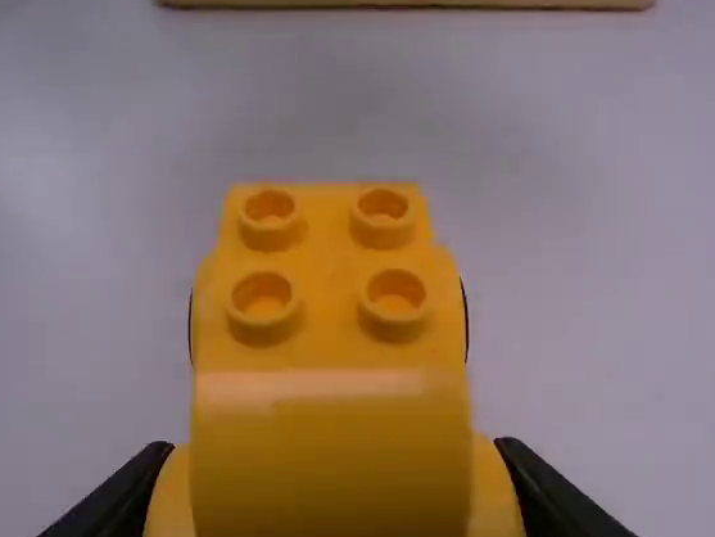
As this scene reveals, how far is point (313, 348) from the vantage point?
0.230 feet

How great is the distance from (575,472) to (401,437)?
80 millimetres

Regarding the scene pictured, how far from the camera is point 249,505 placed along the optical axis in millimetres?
64

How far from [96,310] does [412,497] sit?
128mm

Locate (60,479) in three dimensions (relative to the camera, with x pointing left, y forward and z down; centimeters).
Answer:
(7.2, 11.7, 5.1)

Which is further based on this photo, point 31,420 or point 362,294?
point 31,420

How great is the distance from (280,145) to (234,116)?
37mm

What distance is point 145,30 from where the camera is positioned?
32.5cm

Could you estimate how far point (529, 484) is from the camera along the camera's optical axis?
0.075 meters

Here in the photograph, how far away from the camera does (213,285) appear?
0.243 ft

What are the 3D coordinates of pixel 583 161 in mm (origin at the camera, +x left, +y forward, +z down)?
(-99, 225, -47)

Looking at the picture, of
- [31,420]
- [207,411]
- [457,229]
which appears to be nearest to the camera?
[207,411]

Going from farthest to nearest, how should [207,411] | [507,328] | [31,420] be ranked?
[507,328] → [31,420] → [207,411]

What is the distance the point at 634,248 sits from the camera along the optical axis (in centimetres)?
18.4

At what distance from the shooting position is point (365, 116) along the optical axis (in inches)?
9.81

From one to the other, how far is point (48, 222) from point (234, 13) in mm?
231

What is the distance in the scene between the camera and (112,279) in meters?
0.165

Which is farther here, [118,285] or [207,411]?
[118,285]

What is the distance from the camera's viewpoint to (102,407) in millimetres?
131

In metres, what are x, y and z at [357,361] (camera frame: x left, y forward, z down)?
(0.000, 0.069, 0.013)

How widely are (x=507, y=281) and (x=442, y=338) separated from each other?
10.5cm

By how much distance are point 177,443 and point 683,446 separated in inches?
5.08

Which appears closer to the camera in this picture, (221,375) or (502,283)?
(221,375)
